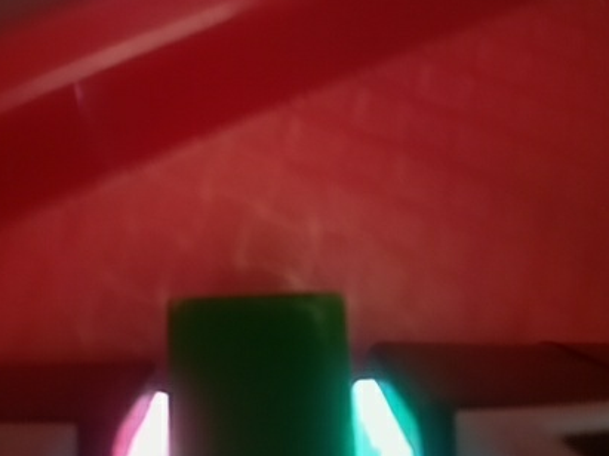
The green block seen at [260, 410] has a depth from the camera of 2 in.
The actual distance between point [547, 92] and point [89, 262] is close to 3 in.
From where the picture was taken, point [190, 224] is about 3 in away.
The camera is separated from point [575, 329] by 3 in.
